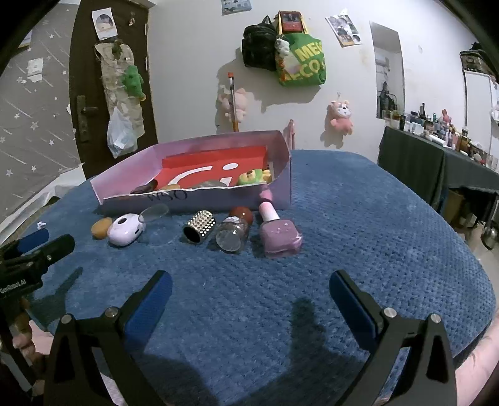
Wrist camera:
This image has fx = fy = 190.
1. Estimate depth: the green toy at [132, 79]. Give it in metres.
0.79 metres.
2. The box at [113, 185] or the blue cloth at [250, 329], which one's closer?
The blue cloth.
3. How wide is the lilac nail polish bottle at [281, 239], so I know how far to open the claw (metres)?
0.03 metres.
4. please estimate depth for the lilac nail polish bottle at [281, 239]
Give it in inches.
6 inches.
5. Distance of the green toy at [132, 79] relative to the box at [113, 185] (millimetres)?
1052 millimetres.
